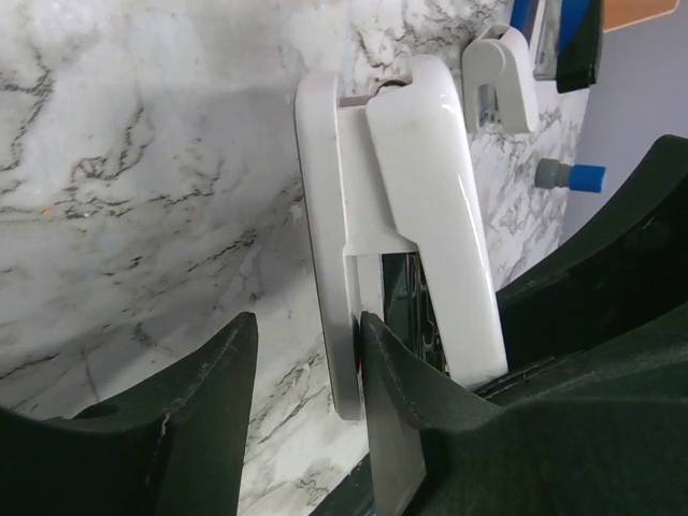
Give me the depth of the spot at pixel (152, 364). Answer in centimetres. I'd estimate 14.6 cm.
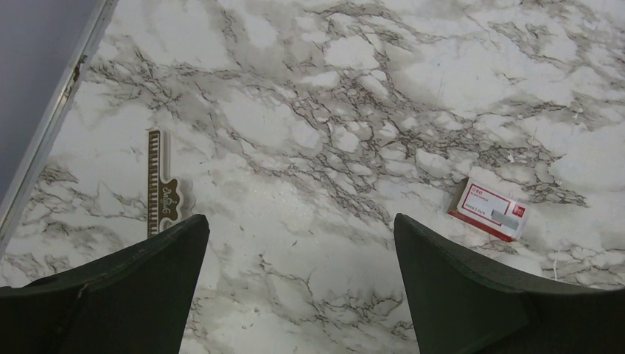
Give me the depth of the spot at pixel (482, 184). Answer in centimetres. I'd estimate 31.2 cm.
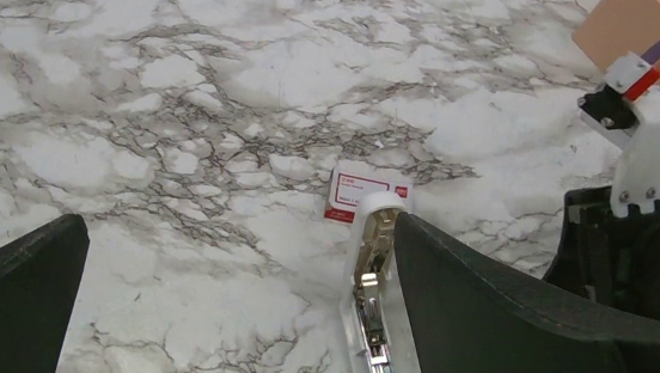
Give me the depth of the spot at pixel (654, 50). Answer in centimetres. I'd estimate 29.9 cm.
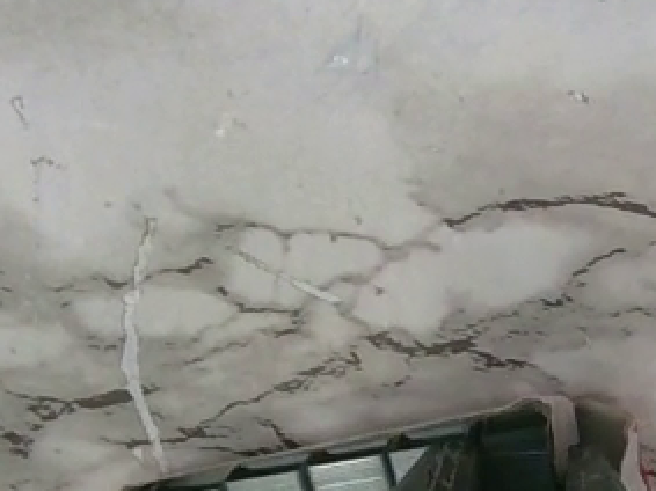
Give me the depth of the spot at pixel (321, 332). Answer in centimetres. I'd estimate 15.8 cm.
